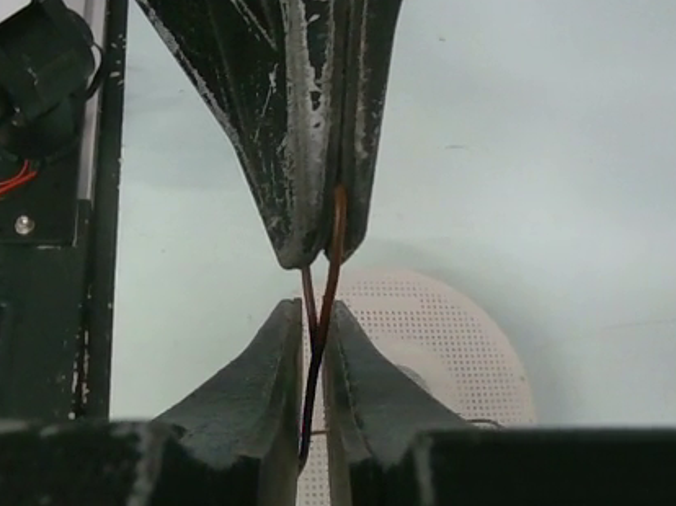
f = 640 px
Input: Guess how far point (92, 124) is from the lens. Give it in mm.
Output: 553 mm
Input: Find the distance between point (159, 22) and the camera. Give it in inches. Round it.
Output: 5 in
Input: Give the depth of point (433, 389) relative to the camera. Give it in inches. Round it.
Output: 17 in
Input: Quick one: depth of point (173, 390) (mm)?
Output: 470 mm
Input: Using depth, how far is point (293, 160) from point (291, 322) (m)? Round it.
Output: 0.03 m
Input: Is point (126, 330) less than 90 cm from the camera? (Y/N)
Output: Y
